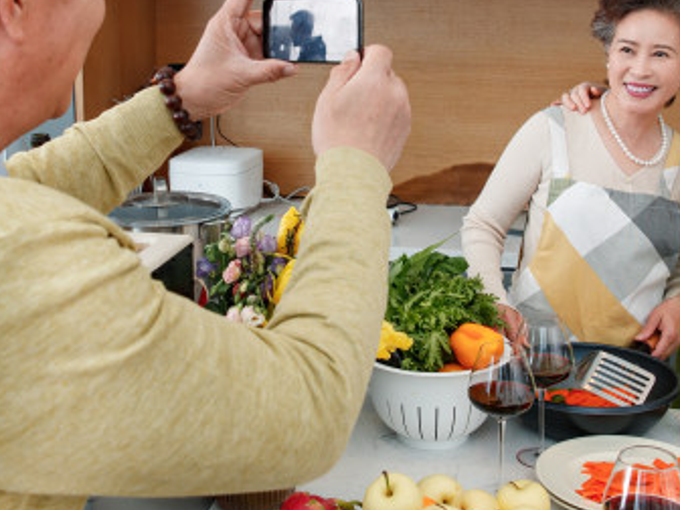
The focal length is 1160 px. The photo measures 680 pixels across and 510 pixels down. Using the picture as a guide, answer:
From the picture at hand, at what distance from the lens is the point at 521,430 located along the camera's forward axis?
5.24 feet

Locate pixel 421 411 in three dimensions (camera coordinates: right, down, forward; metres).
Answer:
(0.10, 0.20, 1.48)

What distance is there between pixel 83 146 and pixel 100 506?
438 millimetres

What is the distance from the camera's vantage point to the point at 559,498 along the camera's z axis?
4.43ft

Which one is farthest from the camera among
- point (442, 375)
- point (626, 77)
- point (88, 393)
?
point (626, 77)

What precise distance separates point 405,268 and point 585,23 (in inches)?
70.3

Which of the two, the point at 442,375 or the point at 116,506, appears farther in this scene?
the point at 442,375

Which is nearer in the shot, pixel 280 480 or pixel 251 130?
pixel 280 480

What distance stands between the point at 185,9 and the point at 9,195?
281 centimetres

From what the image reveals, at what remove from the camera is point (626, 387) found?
164 cm

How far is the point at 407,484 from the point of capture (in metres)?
1.18

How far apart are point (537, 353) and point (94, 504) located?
1.89 feet

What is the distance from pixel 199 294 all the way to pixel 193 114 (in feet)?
0.95

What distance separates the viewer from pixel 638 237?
2036mm

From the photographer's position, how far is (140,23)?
3.40 metres

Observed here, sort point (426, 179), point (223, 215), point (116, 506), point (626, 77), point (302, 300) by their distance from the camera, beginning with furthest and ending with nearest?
point (426, 179) > point (223, 215) > point (626, 77) > point (116, 506) > point (302, 300)

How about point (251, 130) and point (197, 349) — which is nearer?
point (197, 349)

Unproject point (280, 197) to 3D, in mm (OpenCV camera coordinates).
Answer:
(-174, -169, 3419)

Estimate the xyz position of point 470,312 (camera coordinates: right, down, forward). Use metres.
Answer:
(0.17, 0.08, 1.53)

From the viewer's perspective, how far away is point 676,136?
2146 millimetres

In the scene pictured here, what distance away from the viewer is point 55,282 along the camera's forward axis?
2.38 ft

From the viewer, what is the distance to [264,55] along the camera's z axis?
1.45 meters

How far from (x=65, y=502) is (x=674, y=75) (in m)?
1.47
